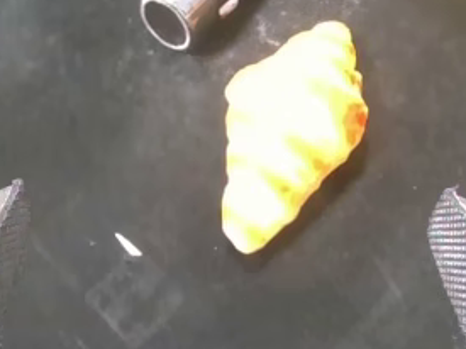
For my lab report, what is the width of the striped golden croissant @ column 297, row 114 (inches)? Reply in plain English. Answer: The width across the striped golden croissant @ column 297, row 114 works out to 3.2 in.
Could you tell me how long the striped golden croissant @ column 297, row 114 is in the real world (inches)? Reply in plain English. Answer: At its longest, the striped golden croissant @ column 297, row 114 measures roughly 4.8 in.
